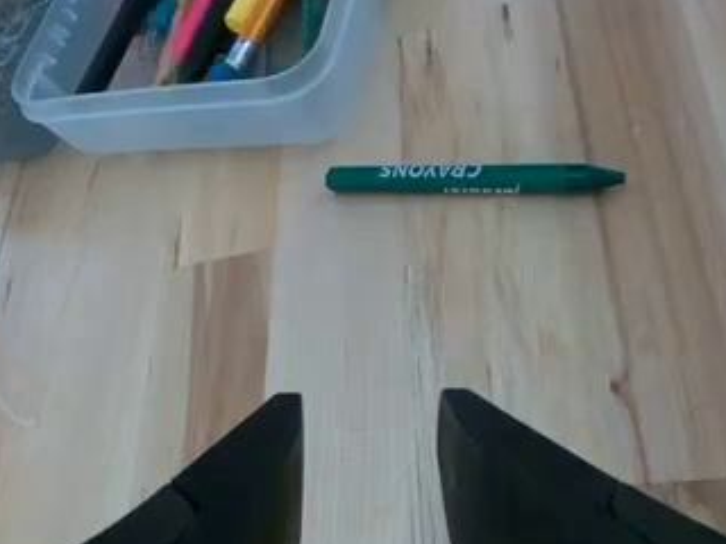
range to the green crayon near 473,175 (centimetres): 21.9
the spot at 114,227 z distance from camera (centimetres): 27.3
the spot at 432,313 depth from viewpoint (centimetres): 20.7
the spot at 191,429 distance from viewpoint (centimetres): 21.7
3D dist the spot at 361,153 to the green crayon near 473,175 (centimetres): 4.4
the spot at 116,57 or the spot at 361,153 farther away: spot at 116,57
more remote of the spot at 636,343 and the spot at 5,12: spot at 5,12
